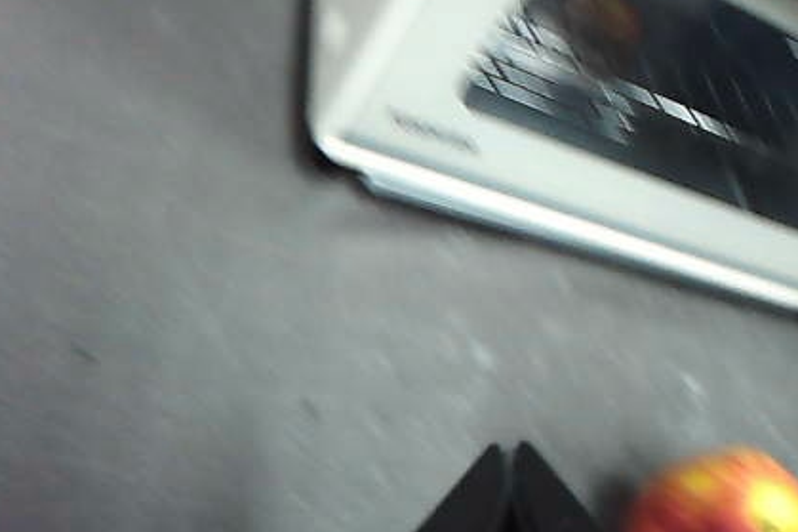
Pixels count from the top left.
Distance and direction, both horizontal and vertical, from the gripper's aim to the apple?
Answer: right by 7.1 centimetres, down by 11.9 centimetres
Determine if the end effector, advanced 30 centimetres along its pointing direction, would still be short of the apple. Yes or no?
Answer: no
